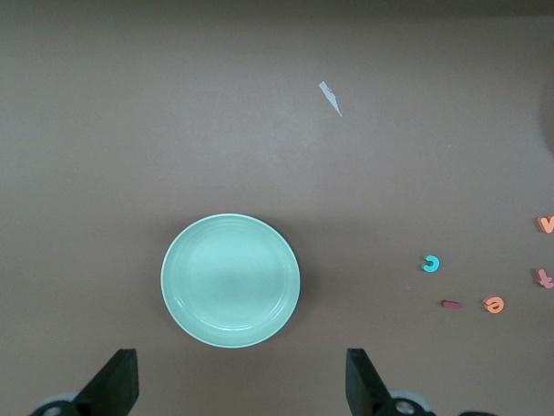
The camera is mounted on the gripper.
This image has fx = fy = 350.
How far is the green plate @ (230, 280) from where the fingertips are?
The gap from the gripper tips to the green plate @ (230, 280) is around 360 mm.
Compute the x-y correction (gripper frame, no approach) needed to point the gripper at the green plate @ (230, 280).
To center the green plate @ (230, 280) on the tool axis, the gripper moves 41 mm left and 54 mm down.
